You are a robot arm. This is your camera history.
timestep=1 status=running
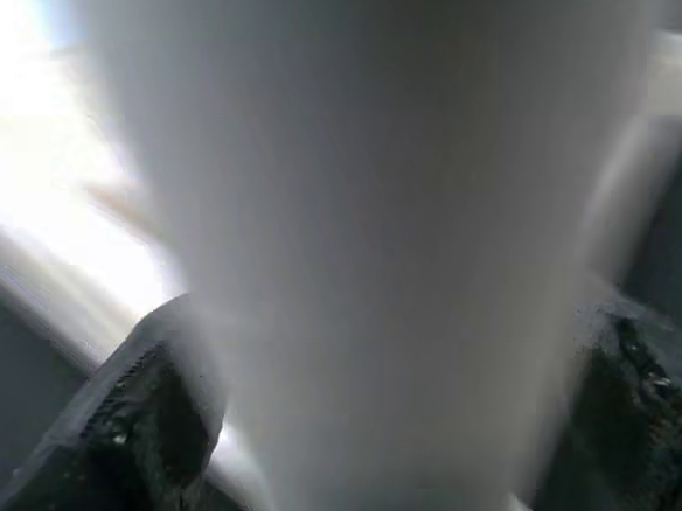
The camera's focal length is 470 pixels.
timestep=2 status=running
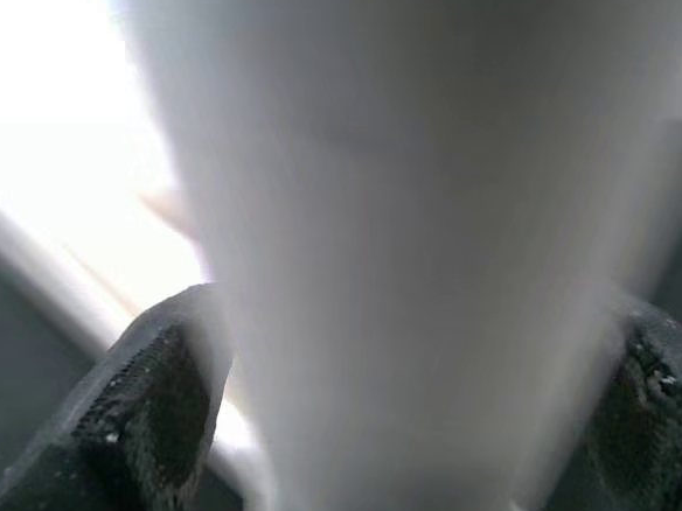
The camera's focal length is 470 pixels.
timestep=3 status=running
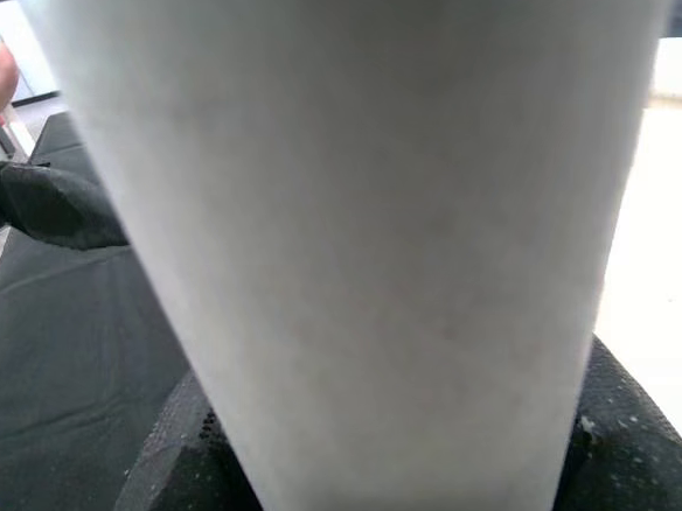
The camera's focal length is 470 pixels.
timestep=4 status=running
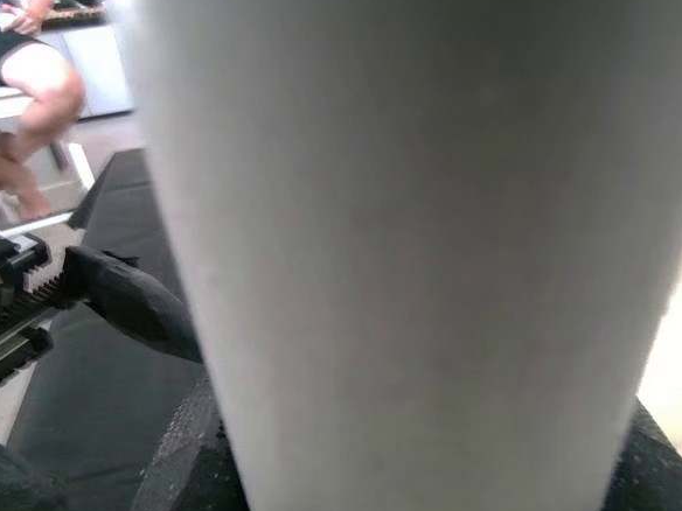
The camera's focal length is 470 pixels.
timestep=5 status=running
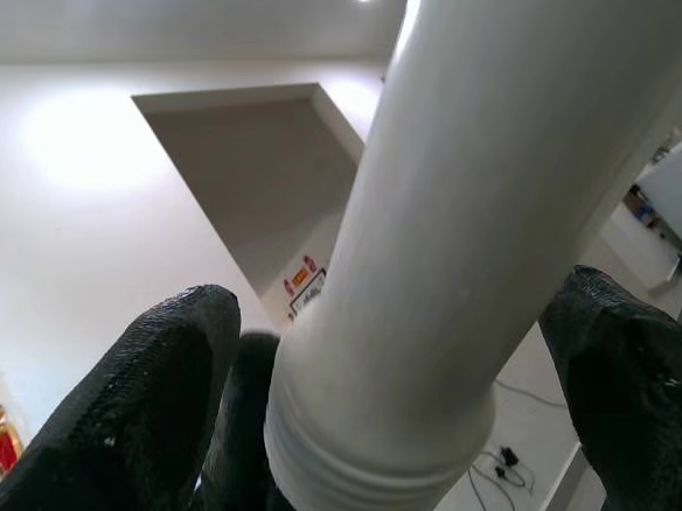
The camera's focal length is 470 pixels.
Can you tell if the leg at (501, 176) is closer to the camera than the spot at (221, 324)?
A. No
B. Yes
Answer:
B
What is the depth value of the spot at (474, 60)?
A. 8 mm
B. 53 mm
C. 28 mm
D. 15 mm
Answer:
B
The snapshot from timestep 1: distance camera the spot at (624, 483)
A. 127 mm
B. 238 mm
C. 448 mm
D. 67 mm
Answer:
D
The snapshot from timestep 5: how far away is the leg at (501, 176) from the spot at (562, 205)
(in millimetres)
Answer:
10 mm
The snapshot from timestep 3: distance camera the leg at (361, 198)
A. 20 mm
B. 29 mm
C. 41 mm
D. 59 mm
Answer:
C
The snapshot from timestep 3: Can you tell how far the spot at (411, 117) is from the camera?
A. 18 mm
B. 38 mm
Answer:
B
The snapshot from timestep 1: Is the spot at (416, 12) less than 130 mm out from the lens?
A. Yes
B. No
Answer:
A
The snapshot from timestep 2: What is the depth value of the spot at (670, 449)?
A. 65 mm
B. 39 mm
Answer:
A
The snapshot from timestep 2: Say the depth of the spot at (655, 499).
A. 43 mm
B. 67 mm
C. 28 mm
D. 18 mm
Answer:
B
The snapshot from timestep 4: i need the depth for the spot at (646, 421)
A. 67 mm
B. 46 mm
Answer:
A
